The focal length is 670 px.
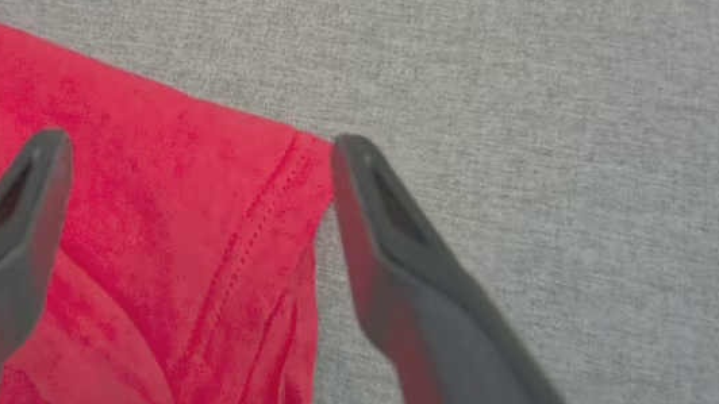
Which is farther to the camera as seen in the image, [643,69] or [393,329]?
[643,69]

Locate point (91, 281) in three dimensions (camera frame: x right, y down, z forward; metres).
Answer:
(-0.070, 0.023, 0.172)

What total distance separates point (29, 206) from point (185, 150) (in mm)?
102

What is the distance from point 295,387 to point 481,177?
7.7 centimetres

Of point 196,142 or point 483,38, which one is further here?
point 483,38

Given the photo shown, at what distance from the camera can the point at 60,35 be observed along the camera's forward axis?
0.198 metres

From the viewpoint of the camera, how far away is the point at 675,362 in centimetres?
19.8

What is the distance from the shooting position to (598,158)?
0.206 meters

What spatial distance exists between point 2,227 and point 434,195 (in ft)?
0.451

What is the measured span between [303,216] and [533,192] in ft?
0.211

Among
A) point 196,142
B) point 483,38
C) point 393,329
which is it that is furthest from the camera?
point 483,38

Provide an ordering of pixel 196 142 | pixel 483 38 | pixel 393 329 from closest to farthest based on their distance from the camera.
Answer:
pixel 393 329 < pixel 196 142 < pixel 483 38

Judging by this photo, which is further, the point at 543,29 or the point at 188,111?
the point at 543,29

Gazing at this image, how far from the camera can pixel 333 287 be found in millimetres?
192

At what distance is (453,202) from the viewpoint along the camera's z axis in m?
0.199

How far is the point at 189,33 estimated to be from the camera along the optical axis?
202mm

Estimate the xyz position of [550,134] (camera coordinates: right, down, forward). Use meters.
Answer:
(0.052, -0.020, 0.206)

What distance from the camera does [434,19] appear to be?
21.0cm

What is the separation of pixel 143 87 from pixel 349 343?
92 millimetres

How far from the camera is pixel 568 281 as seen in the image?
0.652 feet

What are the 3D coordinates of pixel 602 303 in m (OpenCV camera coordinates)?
(0.060, 0.025, 0.198)

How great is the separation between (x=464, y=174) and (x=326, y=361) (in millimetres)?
64

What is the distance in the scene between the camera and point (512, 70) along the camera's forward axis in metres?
0.209
